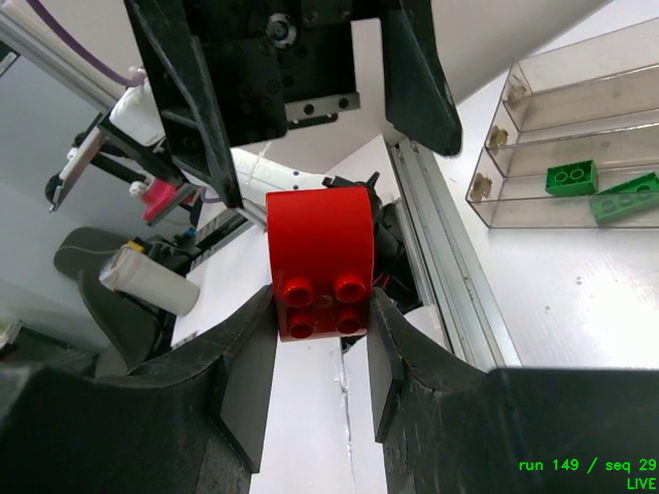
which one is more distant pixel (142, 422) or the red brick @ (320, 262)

The red brick @ (320, 262)

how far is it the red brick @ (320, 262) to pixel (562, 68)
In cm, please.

56.0 cm

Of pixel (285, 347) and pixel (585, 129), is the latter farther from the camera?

No

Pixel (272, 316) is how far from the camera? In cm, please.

12.8 cm

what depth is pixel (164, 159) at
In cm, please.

50.2 cm

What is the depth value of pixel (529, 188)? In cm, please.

49.8 cm

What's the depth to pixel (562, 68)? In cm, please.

52.9 cm

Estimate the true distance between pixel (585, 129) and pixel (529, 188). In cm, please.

9.9 cm

